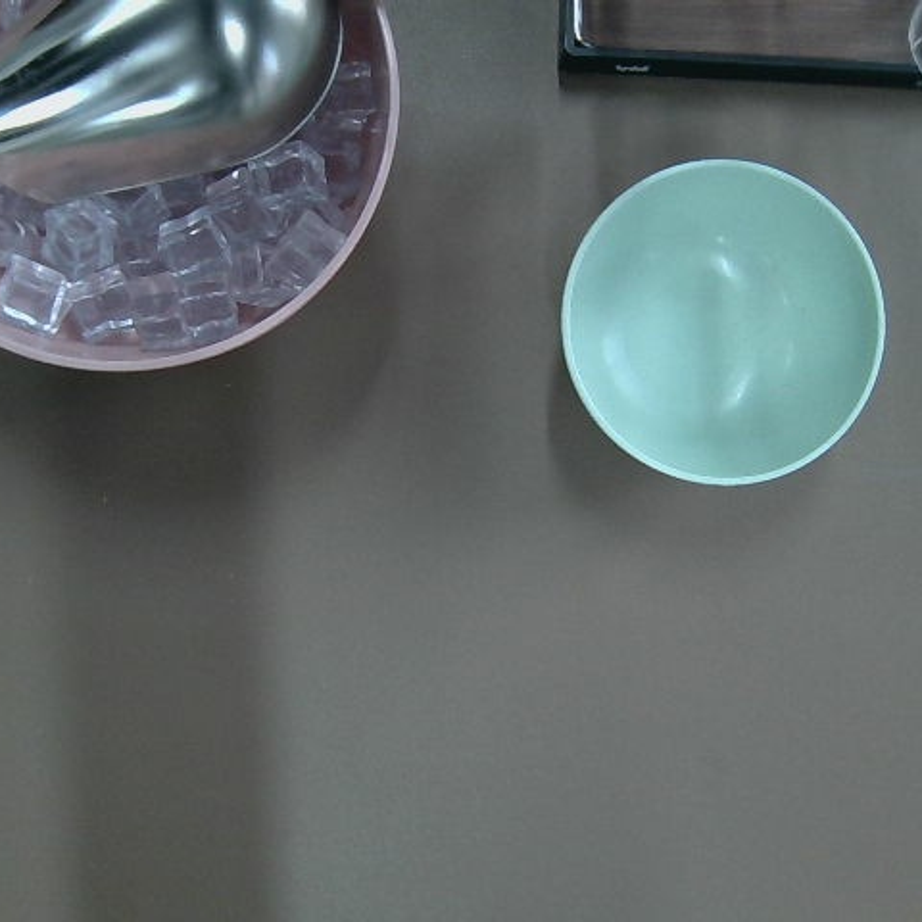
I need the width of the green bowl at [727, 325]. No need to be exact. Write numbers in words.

Thirteen centimetres

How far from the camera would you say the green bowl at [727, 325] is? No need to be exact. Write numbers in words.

Forty-two centimetres

